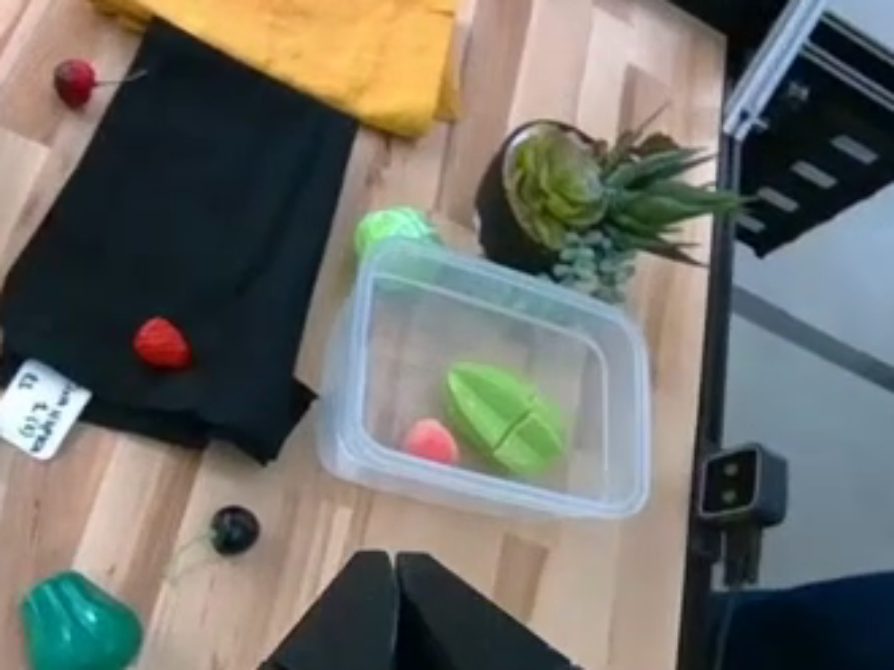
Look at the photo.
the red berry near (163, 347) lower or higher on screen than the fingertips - higher
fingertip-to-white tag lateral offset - 153 millimeters left
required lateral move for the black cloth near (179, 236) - left
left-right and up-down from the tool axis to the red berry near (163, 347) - 95 millimeters left, 50 millimeters down
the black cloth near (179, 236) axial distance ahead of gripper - 399 millimeters
